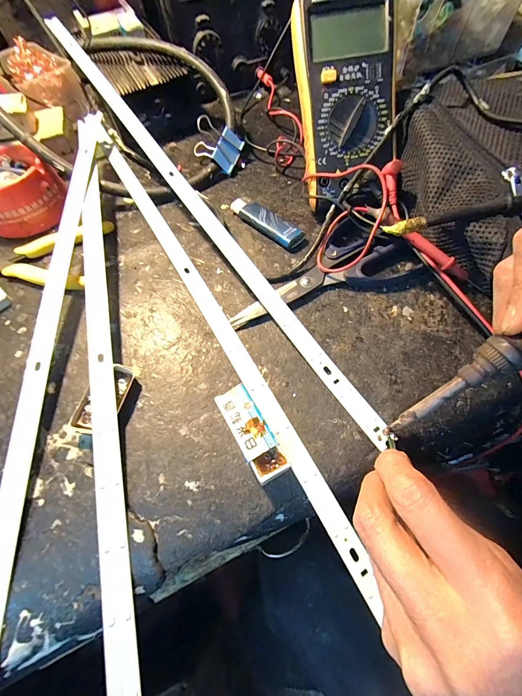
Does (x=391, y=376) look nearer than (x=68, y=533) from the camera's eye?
No

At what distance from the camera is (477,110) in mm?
270

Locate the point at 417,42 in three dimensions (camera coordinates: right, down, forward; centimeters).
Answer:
(15.2, -29.5, 29.3)

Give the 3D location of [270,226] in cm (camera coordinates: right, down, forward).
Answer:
(0.9, -11.6, 28.8)

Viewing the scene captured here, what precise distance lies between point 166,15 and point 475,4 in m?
0.329

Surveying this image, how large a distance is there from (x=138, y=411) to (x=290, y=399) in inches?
4.24

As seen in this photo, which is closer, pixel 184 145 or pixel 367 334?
pixel 367 334

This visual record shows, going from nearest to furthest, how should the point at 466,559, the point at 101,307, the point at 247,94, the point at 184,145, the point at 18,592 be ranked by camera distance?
the point at 466,559, the point at 18,592, the point at 101,307, the point at 184,145, the point at 247,94

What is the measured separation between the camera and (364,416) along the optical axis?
208mm

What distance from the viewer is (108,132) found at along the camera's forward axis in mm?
374

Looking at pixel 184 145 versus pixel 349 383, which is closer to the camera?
pixel 349 383

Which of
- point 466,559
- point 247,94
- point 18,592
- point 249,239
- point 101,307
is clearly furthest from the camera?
point 247,94

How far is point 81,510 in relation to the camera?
185 mm

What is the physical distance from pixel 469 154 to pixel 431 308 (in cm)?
12.4

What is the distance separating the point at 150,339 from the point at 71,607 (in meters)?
0.168

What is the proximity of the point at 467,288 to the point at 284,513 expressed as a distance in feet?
0.756

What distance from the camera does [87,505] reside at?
0.612 ft

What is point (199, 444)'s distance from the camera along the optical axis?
203 millimetres

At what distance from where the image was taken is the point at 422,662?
121 millimetres

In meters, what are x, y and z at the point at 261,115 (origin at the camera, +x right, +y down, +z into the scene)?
(0.001, -0.314, 0.410)

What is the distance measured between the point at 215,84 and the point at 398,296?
0.317 metres

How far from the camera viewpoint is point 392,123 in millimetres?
267

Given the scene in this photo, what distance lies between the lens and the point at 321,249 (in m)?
0.263
